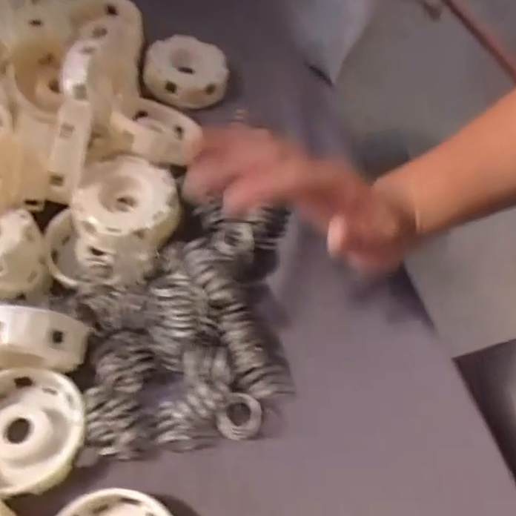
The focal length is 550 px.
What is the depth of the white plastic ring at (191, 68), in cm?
46.4
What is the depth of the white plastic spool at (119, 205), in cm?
36.4
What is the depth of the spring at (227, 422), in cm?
31.4
